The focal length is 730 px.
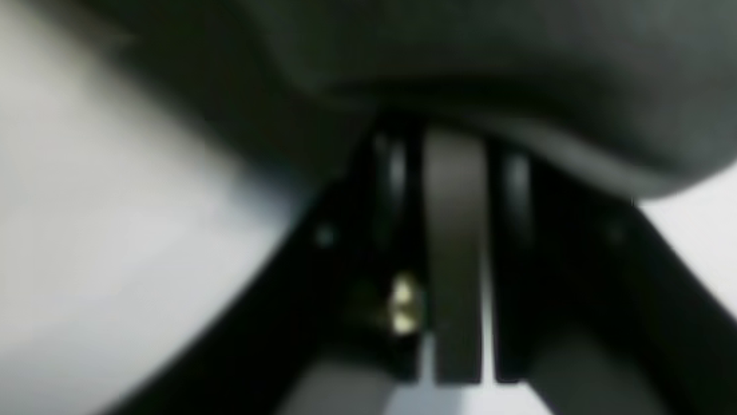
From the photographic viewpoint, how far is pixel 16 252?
0.113m

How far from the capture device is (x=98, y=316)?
0.397ft

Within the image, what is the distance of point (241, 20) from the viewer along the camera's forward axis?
104 millimetres

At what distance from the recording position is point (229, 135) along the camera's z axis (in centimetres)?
11.4

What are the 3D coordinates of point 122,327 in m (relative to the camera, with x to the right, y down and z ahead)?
(-0.038, 0.019, 0.123)

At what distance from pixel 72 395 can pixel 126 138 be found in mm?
44

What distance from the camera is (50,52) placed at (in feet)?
0.337

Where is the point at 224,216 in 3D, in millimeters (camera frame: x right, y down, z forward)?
(-22, 1, 119)

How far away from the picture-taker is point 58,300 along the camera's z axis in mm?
118

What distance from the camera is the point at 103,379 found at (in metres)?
0.125

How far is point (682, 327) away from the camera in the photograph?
2.55 inches

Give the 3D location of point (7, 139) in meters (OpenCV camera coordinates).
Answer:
(-0.048, -0.009, 0.106)

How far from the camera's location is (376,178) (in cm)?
9.2
